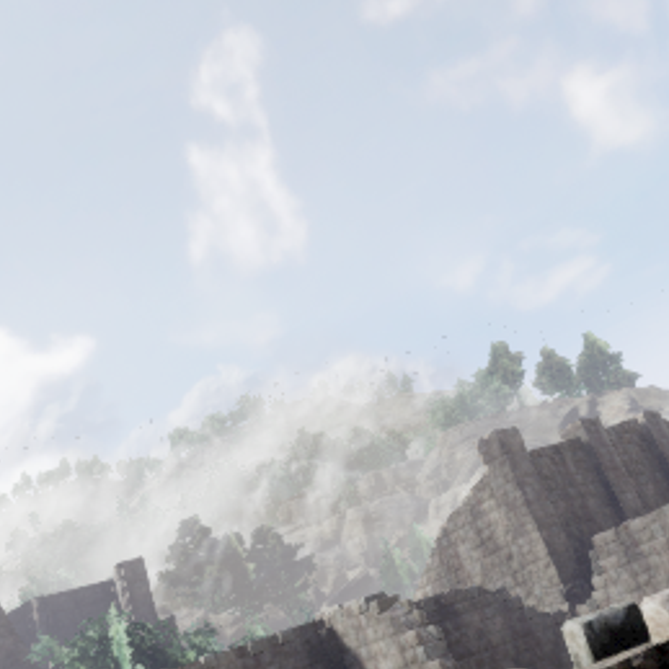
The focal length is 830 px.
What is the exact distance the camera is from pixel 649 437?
37.5 meters

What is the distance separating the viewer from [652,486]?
36104 mm

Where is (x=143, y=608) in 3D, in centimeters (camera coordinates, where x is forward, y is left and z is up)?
(4788, 1095, -1560)

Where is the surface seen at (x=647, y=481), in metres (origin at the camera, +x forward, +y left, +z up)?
(36.09, -13.44, -6.33)

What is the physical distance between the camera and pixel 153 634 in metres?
36.1

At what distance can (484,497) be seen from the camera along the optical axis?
33.5m

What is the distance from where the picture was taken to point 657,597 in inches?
194

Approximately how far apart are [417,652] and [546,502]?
1209 cm

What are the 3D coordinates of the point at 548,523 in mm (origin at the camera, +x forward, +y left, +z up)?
(31482, -8022, -7063)

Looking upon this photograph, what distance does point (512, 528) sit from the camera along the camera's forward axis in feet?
105

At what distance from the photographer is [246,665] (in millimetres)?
23804

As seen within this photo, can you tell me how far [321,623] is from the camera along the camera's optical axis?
25.5m

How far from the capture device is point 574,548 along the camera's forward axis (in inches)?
1260
